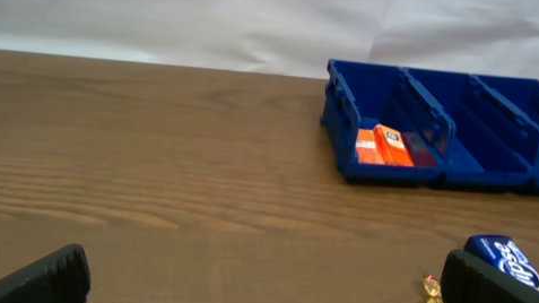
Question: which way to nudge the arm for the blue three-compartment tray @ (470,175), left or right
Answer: right

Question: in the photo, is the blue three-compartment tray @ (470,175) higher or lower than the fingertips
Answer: higher

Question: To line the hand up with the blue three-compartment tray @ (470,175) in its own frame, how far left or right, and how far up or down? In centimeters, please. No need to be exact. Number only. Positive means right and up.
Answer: (21, -14)

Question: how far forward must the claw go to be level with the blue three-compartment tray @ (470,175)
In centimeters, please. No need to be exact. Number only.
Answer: 27

